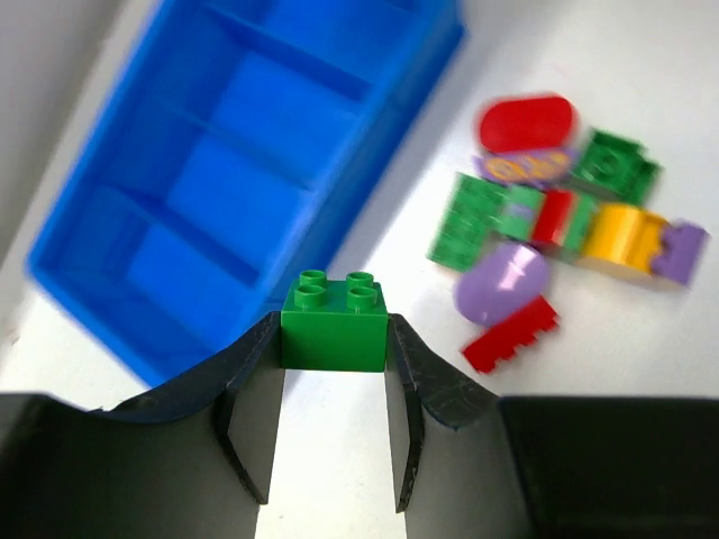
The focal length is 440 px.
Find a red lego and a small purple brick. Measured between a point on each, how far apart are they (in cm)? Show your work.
Red lego: pixel (495, 345), depth: about 28.7 cm
Small purple brick: pixel (685, 238), depth: about 23.3 cm
Gap in the image plane: about 10.6 cm
Depth gap = 28.7 - 23.3 = 5.4 cm
Total distance = sqrt(gap in the image plane^2 + depth gap^2) = sqrt(10.6^2 + 5.4^2) = 11.9 cm
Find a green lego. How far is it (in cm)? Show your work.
Pixel: (333, 320)
Opposite edges: (281, 319), (386, 322)
Size in the image = sqrt((386 - 281)^2 + (322 - 319)^2) = 105 px
Actual size: about 3.1 cm
Depth = focal length * actual size / size in the image = 440 * 3.1 / 105 = 13.0 cm
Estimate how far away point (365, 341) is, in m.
0.133
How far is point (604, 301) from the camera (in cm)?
29.7
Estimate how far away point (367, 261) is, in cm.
35.0
